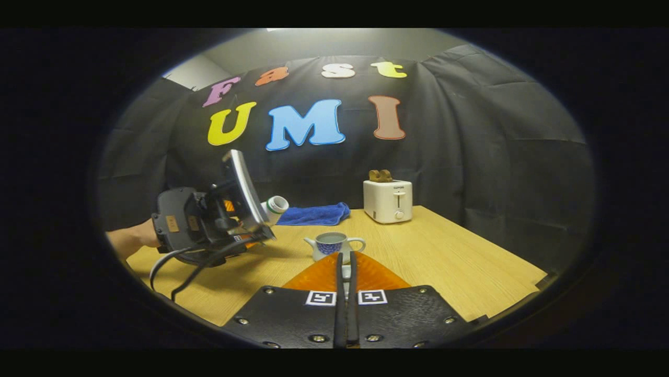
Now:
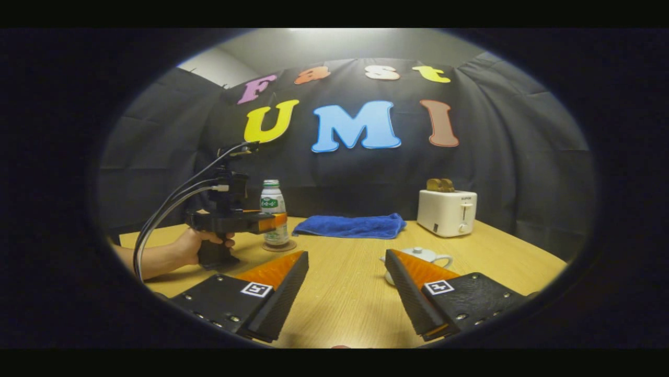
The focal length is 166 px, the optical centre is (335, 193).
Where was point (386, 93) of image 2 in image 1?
[337, 92]
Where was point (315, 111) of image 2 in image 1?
[270, 112]
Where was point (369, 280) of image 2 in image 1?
[302, 259]
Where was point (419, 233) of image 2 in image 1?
[362, 220]
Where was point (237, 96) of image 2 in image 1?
[202, 99]
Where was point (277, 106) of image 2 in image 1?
[236, 108]
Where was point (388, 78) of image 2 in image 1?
[342, 76]
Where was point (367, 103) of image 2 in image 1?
[317, 103]
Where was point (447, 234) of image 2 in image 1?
[385, 221]
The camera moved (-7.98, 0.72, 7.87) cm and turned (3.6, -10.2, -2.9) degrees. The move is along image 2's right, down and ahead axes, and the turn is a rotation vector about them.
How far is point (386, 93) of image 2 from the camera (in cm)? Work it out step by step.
Match in image 1: (337, 92)
Lens distortion: too large to triangulate
Depth by eye ≈ 60.8 cm
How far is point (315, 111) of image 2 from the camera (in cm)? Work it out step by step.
Match in image 1: (270, 112)
Lens distortion: too large to triangulate
Depth by eye ≈ 68.7 cm
